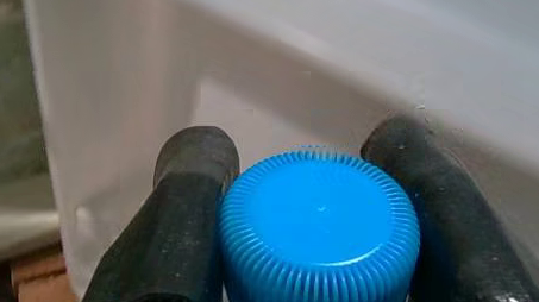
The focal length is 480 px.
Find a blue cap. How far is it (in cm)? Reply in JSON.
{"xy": [321, 236], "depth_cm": 6.6}
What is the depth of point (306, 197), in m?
0.071
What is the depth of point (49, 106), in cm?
31.7
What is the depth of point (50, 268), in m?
0.574
